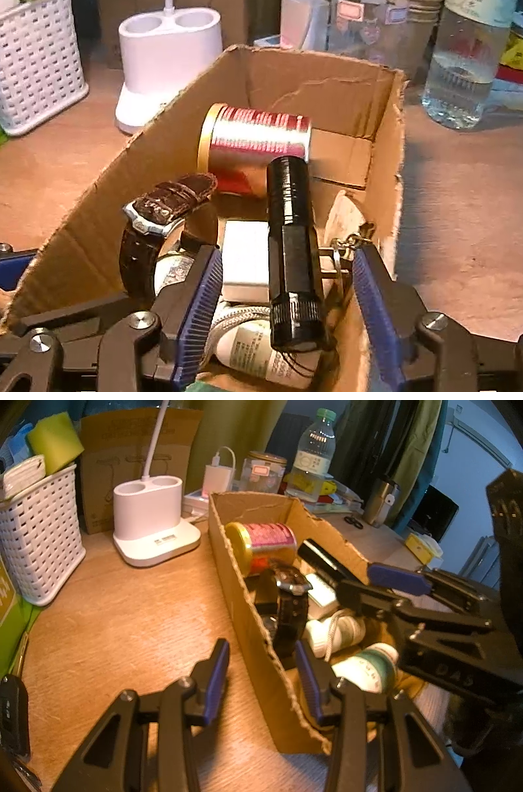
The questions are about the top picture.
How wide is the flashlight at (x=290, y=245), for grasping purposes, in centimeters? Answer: approx. 1.9 cm
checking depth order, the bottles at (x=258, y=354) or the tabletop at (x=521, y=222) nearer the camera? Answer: the bottles
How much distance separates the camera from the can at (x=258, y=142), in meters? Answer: approx. 0.184 m
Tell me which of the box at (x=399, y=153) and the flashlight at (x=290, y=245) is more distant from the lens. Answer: the box
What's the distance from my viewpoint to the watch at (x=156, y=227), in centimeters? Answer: approx. 13.1 cm
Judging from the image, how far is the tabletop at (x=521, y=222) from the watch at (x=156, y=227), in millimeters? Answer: approx. 250 mm
